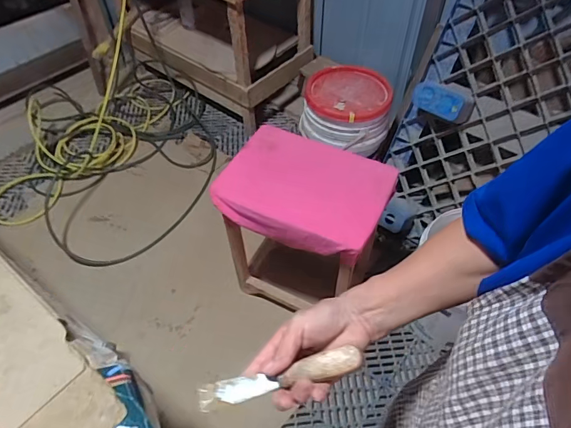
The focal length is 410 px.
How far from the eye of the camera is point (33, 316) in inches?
23.21

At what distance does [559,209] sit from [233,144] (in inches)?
67.54

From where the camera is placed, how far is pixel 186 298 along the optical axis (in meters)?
1.450

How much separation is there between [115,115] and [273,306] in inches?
48.67

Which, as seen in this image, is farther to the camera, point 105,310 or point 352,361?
point 105,310

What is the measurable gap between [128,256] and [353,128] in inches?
36.35

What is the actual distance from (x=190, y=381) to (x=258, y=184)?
0.687 m

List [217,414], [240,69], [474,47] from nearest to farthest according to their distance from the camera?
1. [217,414]
2. [474,47]
3. [240,69]

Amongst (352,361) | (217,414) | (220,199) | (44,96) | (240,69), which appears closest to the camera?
(352,361)

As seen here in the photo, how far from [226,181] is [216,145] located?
955 mm

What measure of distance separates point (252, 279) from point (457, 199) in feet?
2.733

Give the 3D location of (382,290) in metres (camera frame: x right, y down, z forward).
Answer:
(0.100, 0.078, 0.423)

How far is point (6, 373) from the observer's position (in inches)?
21.28

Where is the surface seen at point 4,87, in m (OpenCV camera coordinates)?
(-1.225, -0.553, 1.860)

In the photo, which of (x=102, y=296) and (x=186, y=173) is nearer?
(x=102, y=296)

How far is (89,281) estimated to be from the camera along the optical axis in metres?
1.527

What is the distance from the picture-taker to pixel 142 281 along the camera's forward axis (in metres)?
1.467

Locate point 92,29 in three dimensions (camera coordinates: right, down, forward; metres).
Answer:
(-0.923, -0.887, 2.026)

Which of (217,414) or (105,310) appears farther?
(105,310)

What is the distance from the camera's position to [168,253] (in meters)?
1.519

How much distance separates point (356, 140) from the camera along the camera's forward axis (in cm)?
144.1

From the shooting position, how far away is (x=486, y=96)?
1369 mm

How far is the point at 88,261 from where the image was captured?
152.0 centimetres
